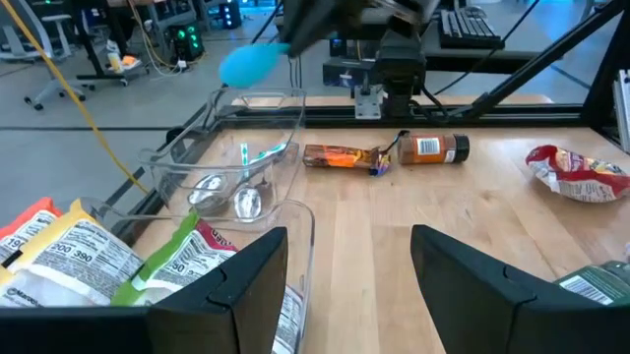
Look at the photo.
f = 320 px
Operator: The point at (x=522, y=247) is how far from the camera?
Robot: 14.3 inches
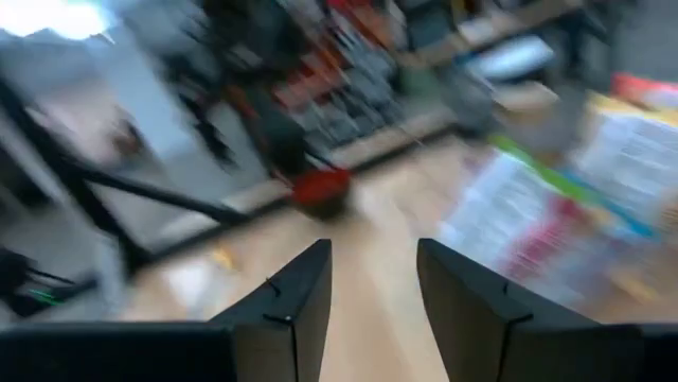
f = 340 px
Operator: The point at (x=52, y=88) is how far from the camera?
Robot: 158.0 inches
